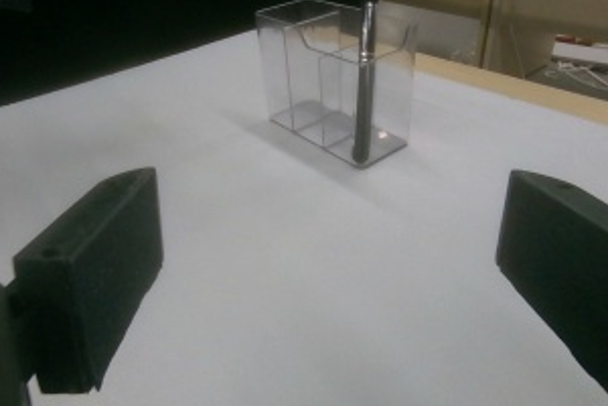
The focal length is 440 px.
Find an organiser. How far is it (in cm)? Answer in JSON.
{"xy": [337, 82], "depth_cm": 32.0}
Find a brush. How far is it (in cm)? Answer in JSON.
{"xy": [365, 61], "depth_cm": 29.8}
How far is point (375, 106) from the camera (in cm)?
32.4
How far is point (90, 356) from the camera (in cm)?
7.0
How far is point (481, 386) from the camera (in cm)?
19.5
